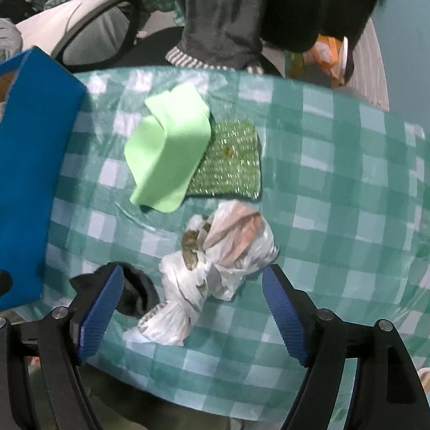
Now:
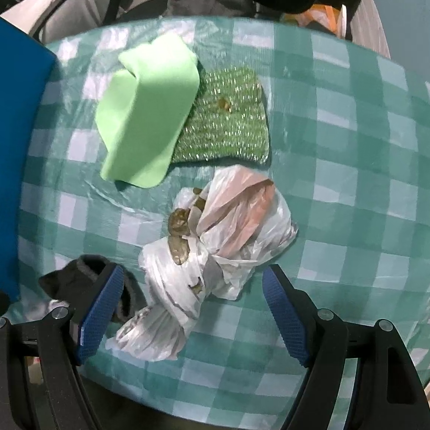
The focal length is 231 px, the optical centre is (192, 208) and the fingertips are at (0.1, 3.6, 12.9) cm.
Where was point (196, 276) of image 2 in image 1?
[202, 278]
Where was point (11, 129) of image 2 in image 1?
[47, 151]
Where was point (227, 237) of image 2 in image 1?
[225, 252]
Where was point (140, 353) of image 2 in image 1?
[157, 337]
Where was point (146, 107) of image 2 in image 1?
[170, 152]
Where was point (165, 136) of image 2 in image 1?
[183, 174]
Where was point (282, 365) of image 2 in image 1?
[267, 359]
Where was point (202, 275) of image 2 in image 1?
[206, 278]
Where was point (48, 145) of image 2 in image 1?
[81, 168]
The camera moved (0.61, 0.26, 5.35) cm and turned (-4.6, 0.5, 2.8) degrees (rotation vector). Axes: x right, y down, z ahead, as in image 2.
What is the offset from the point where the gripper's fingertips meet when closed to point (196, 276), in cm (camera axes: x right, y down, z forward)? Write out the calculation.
Match in image 1: (202, 278)
Lens distortion: small
Corrected for the turn = (202, 278) rotated by (4.6, -0.5, -2.8) degrees = (203, 258)
Shift in y = 258 - 276 = -18 px
Pixels from centre = 258 - 208 = 50 px
Depth = (focal length · move down - pixels from centre · move ahead) / shift = (231 · 0.26 - 50 · 5.35) / (-18) = (60.06 - 267.5) / (-18) = -207.44 / (-18) = 11.5 cm
Right of the camera = (x - centre x) · depth / focal length = (196 - 192) · 11.5 / 231 = 0.2 cm
Down from the camera = (y - centre y) · depth / focal length = (276 - 208) · 11.5 / 231 = 3.4 cm
Offset = (right, down, depth) - fingertips = (0.2, 3.4, 11.5) - (0.1, 3.6, 12.9) = (0.1, -0.2, -1.4) cm
Would the fingertips close on that exact spot? yes
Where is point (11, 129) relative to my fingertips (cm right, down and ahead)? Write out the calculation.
Match in image 1: (47, 151)
Lens distortion: too large to triangulate
Depth by eye ≈ 17.3 cm
Right of the camera ≈ -18.7 cm
Down from the camera ≈ -8.1 cm
Offset = (right, down, depth) - fingertips = (-18.7, -8.1, 17.3) - (0.1, 3.6, 12.9) = (-18.8, -11.7, 4.4) cm
Would the fingertips close on that exact spot? no
